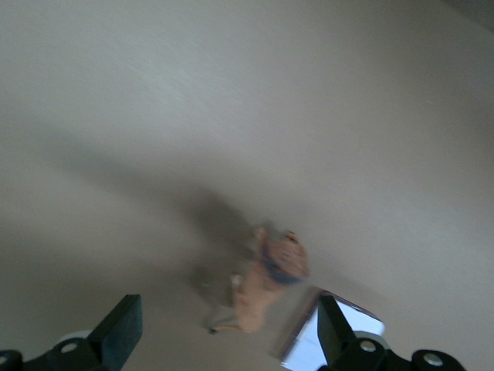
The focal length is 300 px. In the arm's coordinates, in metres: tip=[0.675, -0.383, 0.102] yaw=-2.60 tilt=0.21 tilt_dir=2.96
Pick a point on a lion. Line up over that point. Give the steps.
Lion: pixel (266, 282)
Where the gripper would land: (218, 230)
Error right in the picture ≈ 0.033 m
Error up in the picture ≈ -0.028 m
Picture right, in the arm's axes = (cos(yaw), sin(yaw)) = (cos(-2.60), sin(-2.60)) = (-0.857, -0.516)
Picture up, in the arm's axes = (-sin(yaw), cos(yaw)) = (0.516, -0.857)
Move = error right · picture right + error up · picture up = 0.033 · (-0.857, -0.516) + (-0.028) · (0.516, -0.857) = (-0.043, 0.007) m
New position = tip + move = (0.675, -0.383) + (-0.043, 0.007) = (0.632, -0.376) m
Distance to move = √((-0.043)² + 0.007²) = 0.044 m
Lined up already (within 0.02 m)? 0.044 ≥ 0.02, so no
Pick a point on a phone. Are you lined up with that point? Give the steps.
Phone: pixel (306, 345)
Where the gripper would land: (218, 230)
Error right in the picture ≈ 0.082 m
Error up in the picture ≈ -0.129 m
Picture right, in the arm's axes = (cos(yaw), sin(yaw)) = (cos(-2.60), sin(-2.60)) = (-0.857, -0.516)
Picture up, in the arm's axes = (-sin(yaw), cos(yaw)) = (0.516, -0.857)
Move = error right · picture right + error up · picture up = 0.082 · (-0.857, -0.516) + (-0.129) · (0.516, -0.857) = (-0.137, 0.068) m
New position = tip + move = (0.675, -0.383) + (-0.137, 0.068) = (0.538, -0.315) m
Distance to move = √((-0.137)² + 0.068²) = 0.153 m
Lined up (within 0.02 m)? 0.153 ≥ 0.02, so no
